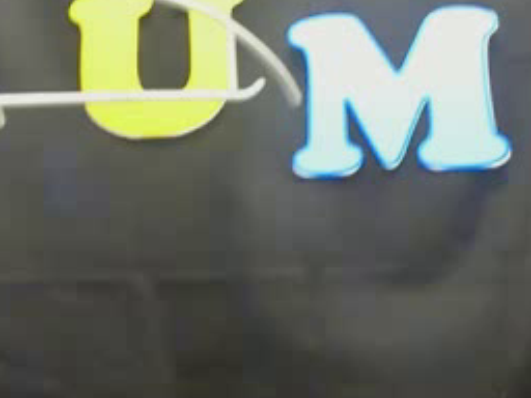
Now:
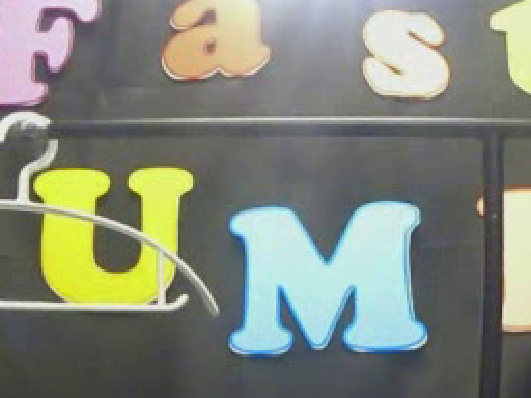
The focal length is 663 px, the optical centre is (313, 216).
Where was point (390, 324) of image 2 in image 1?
[470, 138]
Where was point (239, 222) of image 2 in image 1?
[298, 32]
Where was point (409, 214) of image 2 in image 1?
[486, 18]
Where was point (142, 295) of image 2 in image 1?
[192, 119]
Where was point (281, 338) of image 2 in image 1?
[349, 157]
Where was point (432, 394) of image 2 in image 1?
[515, 218]
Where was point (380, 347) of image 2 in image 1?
[459, 164]
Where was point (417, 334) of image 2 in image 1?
[499, 150]
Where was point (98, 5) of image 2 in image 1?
out of view
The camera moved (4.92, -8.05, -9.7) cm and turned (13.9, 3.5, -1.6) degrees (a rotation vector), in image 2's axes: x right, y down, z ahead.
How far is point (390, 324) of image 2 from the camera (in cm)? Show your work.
Match in image 1: (470, 138)
Lens distortion: too large to triangulate
Depth by eye ≈ 114.1 cm
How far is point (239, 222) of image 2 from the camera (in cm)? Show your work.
Match in image 1: (298, 32)
Lens distortion: too large to triangulate
Depth by eye ≈ 120.3 cm
